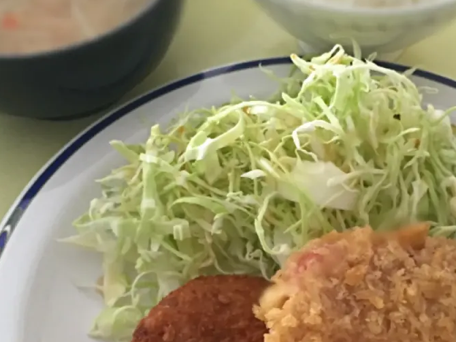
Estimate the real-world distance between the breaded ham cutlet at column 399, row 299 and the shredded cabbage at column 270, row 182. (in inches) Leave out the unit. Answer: 2.4
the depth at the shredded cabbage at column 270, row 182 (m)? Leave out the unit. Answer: 0.386
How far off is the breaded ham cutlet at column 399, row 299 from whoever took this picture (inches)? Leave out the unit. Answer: 14.1
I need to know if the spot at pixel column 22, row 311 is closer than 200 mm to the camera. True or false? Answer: false
